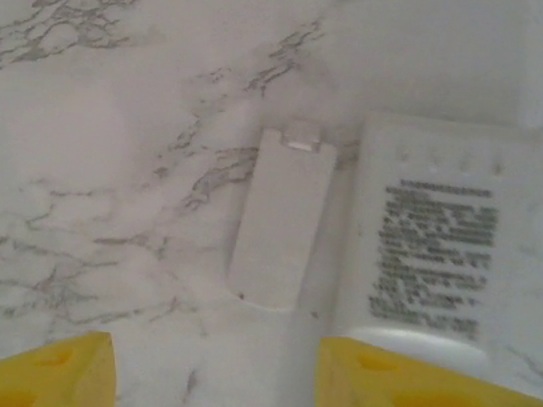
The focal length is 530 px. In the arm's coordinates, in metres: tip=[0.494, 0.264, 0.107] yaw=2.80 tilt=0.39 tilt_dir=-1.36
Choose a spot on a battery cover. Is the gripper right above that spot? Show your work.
Battery cover: pixel (283, 218)
Going straight down, the gripper lands at: (272, 238)
Gap right in the picture ≈ 0.004 m
Gap up in the picture ≈ 0.008 m
Picture right, in the arm's axes = (cos(yaw), sin(yaw)) = (cos(2.80), sin(2.80)) = (-0.942, 0.335)
Picture up, in the arm's axes = (-sin(yaw), cos(yaw)) = (-0.335, -0.942)
Move = gap right × picture right + gap up × picture up = 0.004 × (-0.942, 0.335) + 0.008 × (-0.335, -0.942) = (-0.006, -0.006) m
Target = tip + move = (0.494, 0.264) + (-0.006, -0.006) = (0.488, 0.258) m
Length of the move = √((-0.006)² + (-0.006)²) = 0.008 m
Lined up (within 0.02 m)? 0.008 < 0.02, so yes
